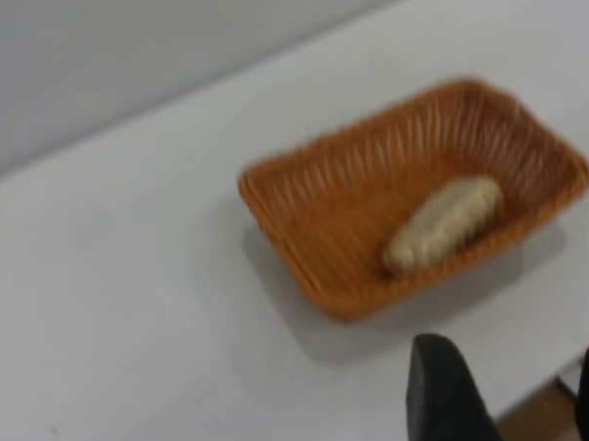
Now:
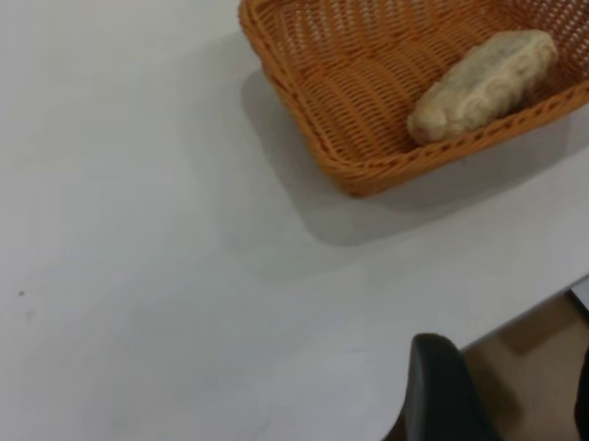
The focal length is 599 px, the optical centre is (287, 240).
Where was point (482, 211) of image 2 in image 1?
[456, 330]
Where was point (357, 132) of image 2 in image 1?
[343, 269]
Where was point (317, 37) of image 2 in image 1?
[303, 196]
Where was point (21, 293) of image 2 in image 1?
[56, 432]
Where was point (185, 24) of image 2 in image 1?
[193, 190]
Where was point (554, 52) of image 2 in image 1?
[498, 194]
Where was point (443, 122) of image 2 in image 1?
[411, 258]
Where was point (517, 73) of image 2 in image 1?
[469, 213]
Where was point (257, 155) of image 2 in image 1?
[259, 294]
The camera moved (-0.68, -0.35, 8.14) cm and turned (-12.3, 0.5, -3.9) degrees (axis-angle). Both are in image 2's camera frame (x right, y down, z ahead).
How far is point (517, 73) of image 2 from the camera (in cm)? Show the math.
Match in image 1: (469, 213)
Lens distortion: small
Without the rotation = (469, 213) rotated by (12.3, -0.5, 3.9) degrees = (475, 94)
Parallax in x = 475 - 517 = -42 px
Pixels from centre = 475 - 287 = 188 px
Depth = (focal length * move right - pixels from centre * move ahead) / parallax = (599 * (-0.68) - 188 * 8.14) / (-42) = (-407.32 - 1530.32) / (-42) = -1937.64 / (-42) = 46.1 cm
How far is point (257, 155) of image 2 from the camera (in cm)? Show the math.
Match in image 1: (259, 294)
Lens distortion: small
Without the rotation = (259, 294) rotated by (12.3, -0.5, 3.9) degrees = (254, 163)
Parallax in y = 163 - 155 = 8 px, too small to triangulate
Depth by eye ≈ 52.2 cm
